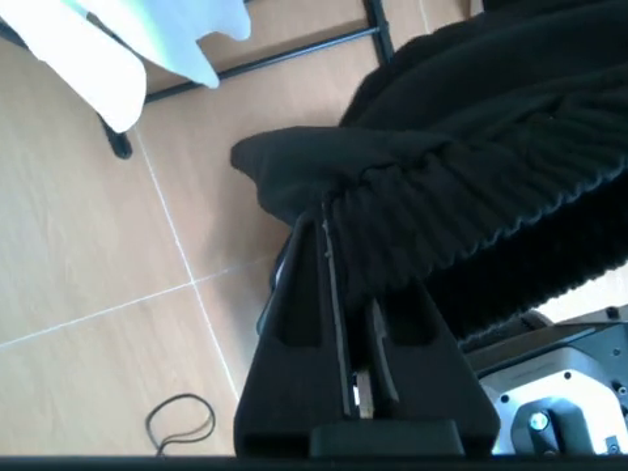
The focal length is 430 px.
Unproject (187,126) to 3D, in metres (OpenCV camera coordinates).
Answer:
(-0.330, -0.287, 1.119)

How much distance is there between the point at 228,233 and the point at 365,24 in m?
0.66

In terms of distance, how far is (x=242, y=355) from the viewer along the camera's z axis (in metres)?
1.24

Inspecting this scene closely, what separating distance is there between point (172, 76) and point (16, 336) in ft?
2.69

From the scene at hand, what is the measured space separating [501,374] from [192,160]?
37.37 inches

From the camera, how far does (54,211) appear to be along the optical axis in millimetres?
1111

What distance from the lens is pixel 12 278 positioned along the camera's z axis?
44.24 inches

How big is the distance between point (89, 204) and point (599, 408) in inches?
45.10

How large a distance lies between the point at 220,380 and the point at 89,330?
388 millimetres

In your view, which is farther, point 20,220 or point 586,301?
point 586,301

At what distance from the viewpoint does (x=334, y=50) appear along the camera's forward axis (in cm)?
113.1

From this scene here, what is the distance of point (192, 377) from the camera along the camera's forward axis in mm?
1231

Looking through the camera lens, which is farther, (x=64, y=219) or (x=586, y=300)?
(x=586, y=300)

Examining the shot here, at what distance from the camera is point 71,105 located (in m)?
1.08

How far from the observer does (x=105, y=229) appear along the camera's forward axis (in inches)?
44.66

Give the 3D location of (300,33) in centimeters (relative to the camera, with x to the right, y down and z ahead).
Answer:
(-3.6, -52.7, 111.3)

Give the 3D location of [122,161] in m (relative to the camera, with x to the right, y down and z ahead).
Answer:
(-0.501, -0.194, 1.114)

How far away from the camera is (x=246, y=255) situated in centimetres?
119.4

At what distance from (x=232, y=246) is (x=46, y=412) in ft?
2.33

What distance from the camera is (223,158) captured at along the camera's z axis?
1141 millimetres
